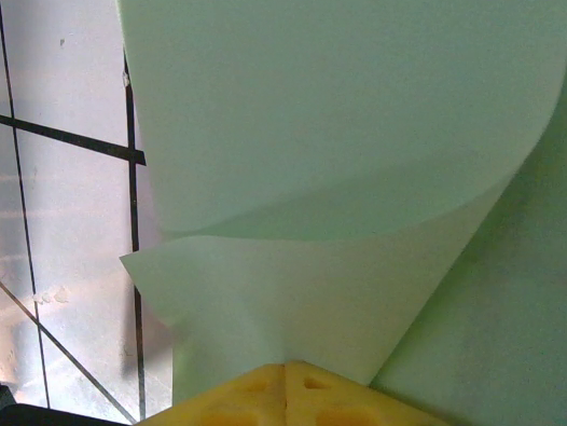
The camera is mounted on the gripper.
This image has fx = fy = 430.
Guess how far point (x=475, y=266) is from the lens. From the viewpoint of this photo, point (x=475, y=266) is 2.5 inches away.
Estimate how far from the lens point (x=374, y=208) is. Seen from the camera, point (x=374, y=208) lies at a depth of 2.8 inches.
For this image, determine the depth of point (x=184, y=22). Point (x=184, y=22) appears at a camera distance of 3.8 inches.
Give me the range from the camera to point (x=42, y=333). Point (x=42, y=333) sits 8.3 inches from the camera.
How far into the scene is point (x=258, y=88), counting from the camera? Measured from the camera, point (x=258, y=88) is 3.4 inches away.
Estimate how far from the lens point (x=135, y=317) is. Measured from the camera, point (x=135, y=317) is 5.5 inches away.
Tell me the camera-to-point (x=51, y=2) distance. The range from the camera to point (x=51, y=2) is 5.6 inches.
